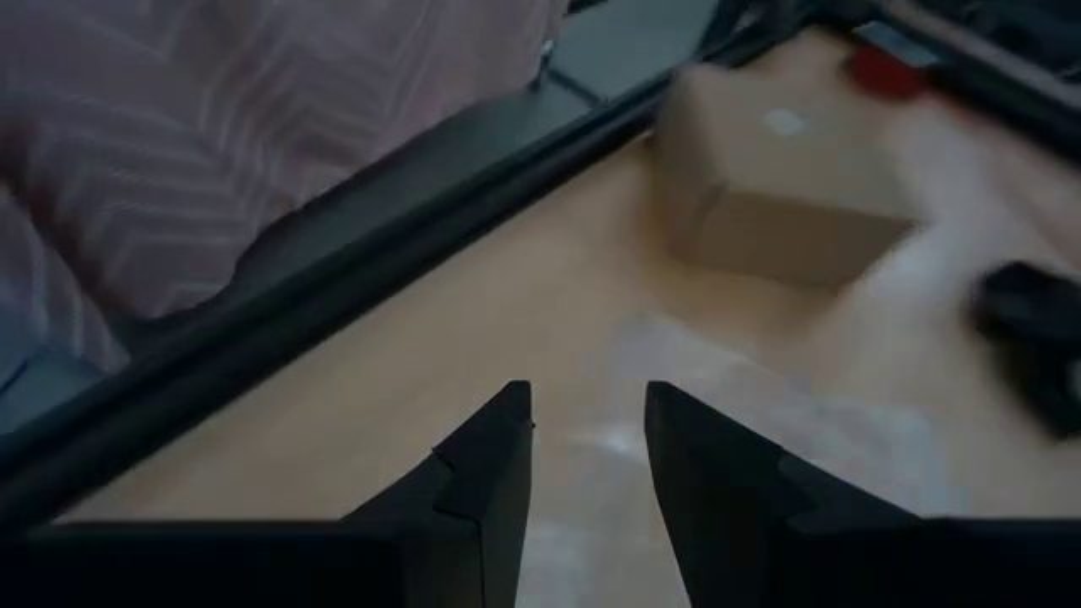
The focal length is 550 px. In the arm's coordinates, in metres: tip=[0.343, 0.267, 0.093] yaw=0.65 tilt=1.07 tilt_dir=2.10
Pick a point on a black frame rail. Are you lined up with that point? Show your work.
Black frame rail: at (419, 230)
Where the gripper would land, going straight down: (516, 545)
Offset right in the picture ≈ -0.049 m
Offset up in the picture ≈ 0.115 m
Picture right, in the arm's axes = (cos(yaw), sin(yaw)) = (cos(0.65), sin(0.65)) = (0.796, 0.605)
Picture up, in the arm's axes = (-sin(yaw), cos(yaw)) = (-0.605, 0.796)
Move = offset right * picture right + offset up * picture up = -0.049 * (0.796, 0.605) + 0.115 * (-0.605, 0.796) = (-0.109, 0.062) m
New position = tip + move = (0.343, 0.267) + (-0.109, 0.062) = (0.234, 0.329) m
Distance to move = sqrt((-0.109)^2 + 0.062^2) = 0.125 m
Lined up (within 0.02 m)? 0.125 >= 0.02, so no
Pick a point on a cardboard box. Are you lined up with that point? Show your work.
Cardboard box: at (781, 190)
Where the gripper would land, going straight down: (516, 545)
Offset right in the picture ≈ 0.104 m
Offset up in the picture ≈ 0.140 m
Picture right, in the arm's axes = (cos(yaw), sin(yaw)) = (cos(0.65), sin(0.65)) = (0.796, 0.605)
Picture up, in the arm's axes = (-sin(yaw), cos(yaw)) = (-0.605, 0.796)
Move = offset right * picture right + offset up * picture up = 0.104 * (0.796, 0.605) + 0.140 * (-0.605, 0.796) = (-0.002, 0.174) m
New position = tip + move = (0.343, 0.267) + (-0.002, 0.174) = (0.341, 0.441) m
Distance to move = sqrt((-0.002)^2 + 0.174^2) = 0.174 m
Lined up (within 0.02 m)? 0.174 >= 0.02, so no
